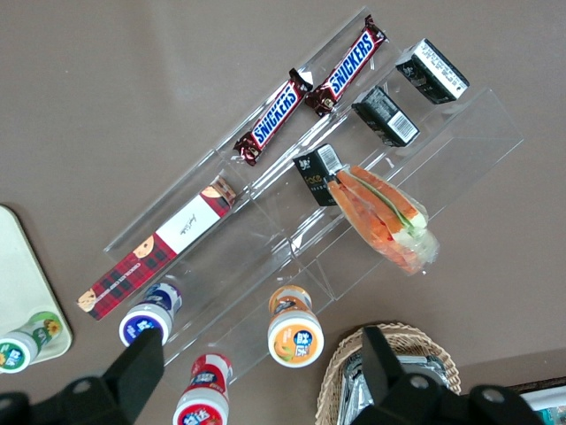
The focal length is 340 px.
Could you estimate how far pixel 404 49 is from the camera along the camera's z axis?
1.637 ft

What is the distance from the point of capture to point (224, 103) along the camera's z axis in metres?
0.504

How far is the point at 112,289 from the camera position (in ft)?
1.431

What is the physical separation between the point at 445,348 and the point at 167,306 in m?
0.486

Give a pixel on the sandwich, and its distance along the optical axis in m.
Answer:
(385, 221), 0.301 m

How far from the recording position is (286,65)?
1.634ft

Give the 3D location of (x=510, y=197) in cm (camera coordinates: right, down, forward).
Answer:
(36.6, -2.6, 55.3)

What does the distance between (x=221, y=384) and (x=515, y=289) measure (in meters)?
0.518

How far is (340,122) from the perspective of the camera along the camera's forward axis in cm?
51.3

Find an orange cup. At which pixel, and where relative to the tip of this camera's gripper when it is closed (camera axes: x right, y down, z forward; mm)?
(297, 333), offset (20, 63, 173)

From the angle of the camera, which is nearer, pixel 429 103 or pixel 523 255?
pixel 429 103

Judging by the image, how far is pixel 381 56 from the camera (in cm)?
49.2

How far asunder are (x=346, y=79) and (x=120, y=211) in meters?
0.389

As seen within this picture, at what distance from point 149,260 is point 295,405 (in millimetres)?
388

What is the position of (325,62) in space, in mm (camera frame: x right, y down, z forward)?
(57, -221, 498)

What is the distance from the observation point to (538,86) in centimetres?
51.9

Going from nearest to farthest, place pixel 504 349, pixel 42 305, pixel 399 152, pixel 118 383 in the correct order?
1. pixel 118 383
2. pixel 399 152
3. pixel 42 305
4. pixel 504 349

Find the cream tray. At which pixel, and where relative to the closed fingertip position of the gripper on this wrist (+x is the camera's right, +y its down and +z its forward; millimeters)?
[18, 265], offset (-415, 29, 379)

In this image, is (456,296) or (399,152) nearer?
(399,152)

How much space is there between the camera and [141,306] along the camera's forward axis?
1.276 feet
